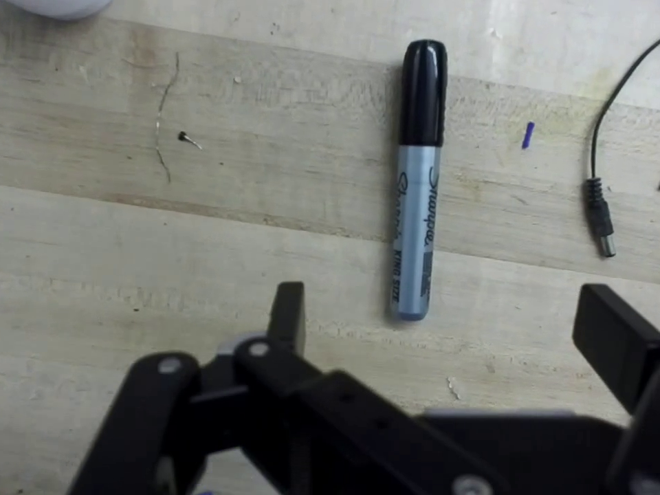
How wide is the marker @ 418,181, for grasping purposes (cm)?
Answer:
2.0 cm.
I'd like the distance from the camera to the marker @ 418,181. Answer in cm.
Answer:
24.6 cm.
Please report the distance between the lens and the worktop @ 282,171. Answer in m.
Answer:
0.267 m.
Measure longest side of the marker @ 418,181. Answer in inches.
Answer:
5.4 in.
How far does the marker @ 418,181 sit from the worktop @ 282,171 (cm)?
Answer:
7.3 cm.
